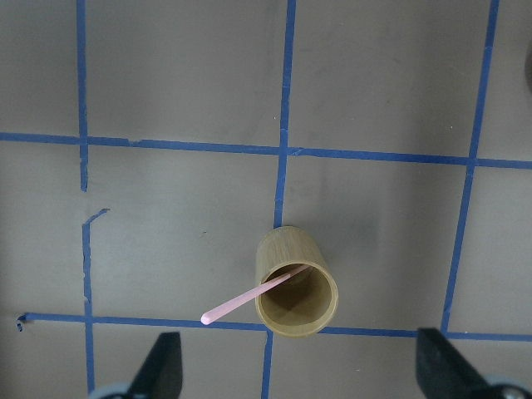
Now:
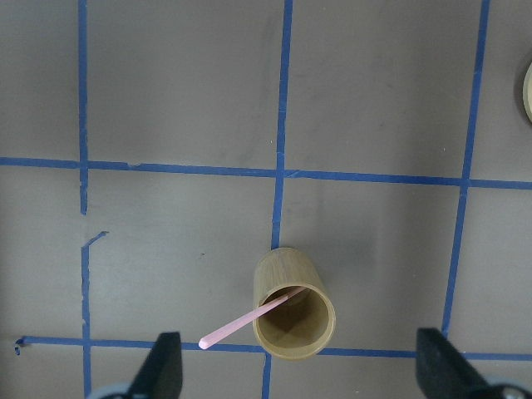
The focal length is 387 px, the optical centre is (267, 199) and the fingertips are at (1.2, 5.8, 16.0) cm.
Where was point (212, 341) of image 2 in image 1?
[214, 316]
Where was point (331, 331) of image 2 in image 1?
[333, 309]
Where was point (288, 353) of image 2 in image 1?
[290, 331]
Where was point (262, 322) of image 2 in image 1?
[264, 300]
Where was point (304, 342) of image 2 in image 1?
[306, 320]
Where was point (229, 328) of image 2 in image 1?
[231, 305]
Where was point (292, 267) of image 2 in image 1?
[294, 245]
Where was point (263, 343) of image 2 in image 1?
[265, 320]
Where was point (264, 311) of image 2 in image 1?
[267, 288]
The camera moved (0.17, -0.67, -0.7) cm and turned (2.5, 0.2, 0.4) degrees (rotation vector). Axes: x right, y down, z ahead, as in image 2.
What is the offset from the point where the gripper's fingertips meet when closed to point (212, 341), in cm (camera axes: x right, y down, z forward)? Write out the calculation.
Same point in image 1: (214, 316)
Lens distortion: small
Without the rotation = (214, 316) rotated by (-2.5, -0.2, -0.4) degrees = (213, 335)
Shift in y = 335 - 341 = -6 px, too small to triangulate
Depth ≈ 29.8 cm
Right of the camera = (x - centre x) * depth / focal length = (212 - 267) * 29.8 / 387 = -4.2 cm
Down from the camera = (y - centre y) * depth / focal length = (341 - 199) * 29.8 / 387 = 10.9 cm
Offset = (right, down, depth) - fingertips = (-4.2, 10.9, 29.8) - (1.2, 5.8, 16.0) = (-5.4, 5.1, 13.8) cm
If I closed now, would that point be between the fingertips? no
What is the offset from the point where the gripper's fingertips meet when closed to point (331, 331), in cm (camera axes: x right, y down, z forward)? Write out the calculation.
Same point in image 1: (333, 309)
Lens distortion: small
Without the rotation = (333, 309) rotated by (-2.5, -0.2, -0.4) degrees = (333, 327)
Shift in y = 327 - 331 = -4 px, too small to triangulate
Depth ≈ 38.6 cm
Right of the camera = (x - centre x) * depth / focal length = (331 - 267) * 38.6 / 387 = 6.4 cm
Down from the camera = (y - centre y) * depth / focal length = (331 - 199) * 38.6 / 387 = 13.2 cm
Offset = (right, down, depth) - fingertips = (6.4, 13.2, 38.6) - (1.2, 5.8, 16.0) = (5.2, 7.4, 22.6) cm
If I closed now, would that point be between the fingertips? no
